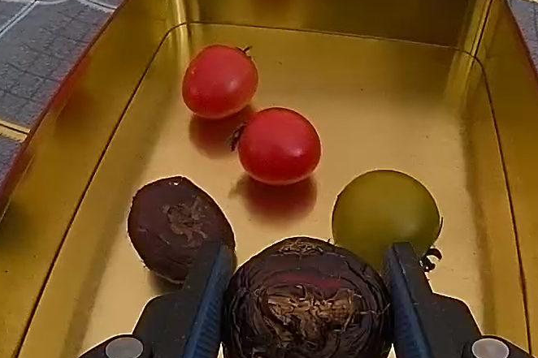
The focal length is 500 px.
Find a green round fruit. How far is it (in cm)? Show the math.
Position in the image: (383, 217)
Edge pixels: (342, 190), (432, 247)
Span in pixels = √((432 − 342)² + (247 − 190)²) = 107 px
True span ≈ 3.6 cm
Depth = focal length × true span ÷ span in pixels = 500 × 3.6 ÷ 107 = 16.8 cm
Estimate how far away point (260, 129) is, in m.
0.186
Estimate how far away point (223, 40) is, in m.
0.267
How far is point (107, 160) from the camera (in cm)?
20.5
